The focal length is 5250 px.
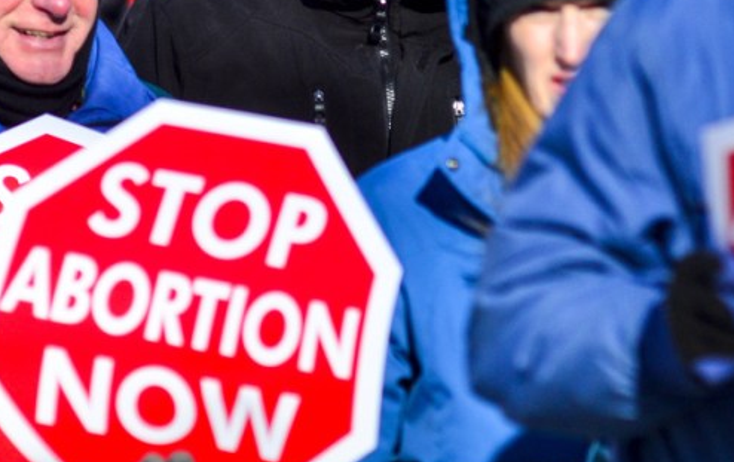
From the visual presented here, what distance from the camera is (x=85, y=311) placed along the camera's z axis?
23.4 ft

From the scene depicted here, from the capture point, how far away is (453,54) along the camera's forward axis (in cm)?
1075

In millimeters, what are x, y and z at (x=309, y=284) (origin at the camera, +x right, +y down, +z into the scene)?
(-76, 71, 6992)

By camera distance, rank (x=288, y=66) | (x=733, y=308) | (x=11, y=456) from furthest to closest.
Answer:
(x=288, y=66), (x=11, y=456), (x=733, y=308)

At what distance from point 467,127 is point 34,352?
0.73 m

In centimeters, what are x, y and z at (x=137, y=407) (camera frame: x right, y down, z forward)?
(-31, 24, 705)

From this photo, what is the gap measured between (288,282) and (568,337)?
61.1 inches

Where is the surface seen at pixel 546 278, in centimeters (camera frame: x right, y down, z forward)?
(19, 5, 562)

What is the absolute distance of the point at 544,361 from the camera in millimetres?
5548

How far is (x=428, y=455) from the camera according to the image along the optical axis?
7.29 m

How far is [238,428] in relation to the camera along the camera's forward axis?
6988mm

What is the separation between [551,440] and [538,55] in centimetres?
54

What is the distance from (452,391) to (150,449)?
0.46 m

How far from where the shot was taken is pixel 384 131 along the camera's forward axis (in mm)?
10460

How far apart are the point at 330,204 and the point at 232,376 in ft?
0.87

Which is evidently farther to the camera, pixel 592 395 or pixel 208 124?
pixel 208 124

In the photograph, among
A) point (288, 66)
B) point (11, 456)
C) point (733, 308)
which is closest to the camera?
point (733, 308)

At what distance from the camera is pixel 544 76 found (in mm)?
7300

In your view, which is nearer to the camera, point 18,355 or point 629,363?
point 629,363

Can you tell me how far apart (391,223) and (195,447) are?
68 cm

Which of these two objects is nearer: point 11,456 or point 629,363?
point 629,363

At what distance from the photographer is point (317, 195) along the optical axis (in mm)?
7076

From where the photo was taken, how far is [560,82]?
730 cm
